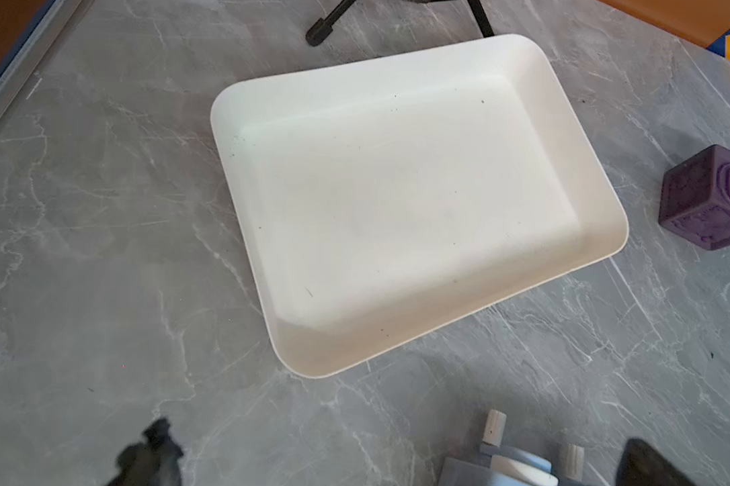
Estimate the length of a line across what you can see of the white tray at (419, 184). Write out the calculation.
Physical size ~ 19.2 cm
Edges: (355, 63), (464, 316)
Apparent size = sqrt((464 - 355)**2 + (316 - 63)**2) = 275 px
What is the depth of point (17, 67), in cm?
35.4
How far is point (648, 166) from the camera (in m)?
0.425
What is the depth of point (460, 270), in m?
0.340
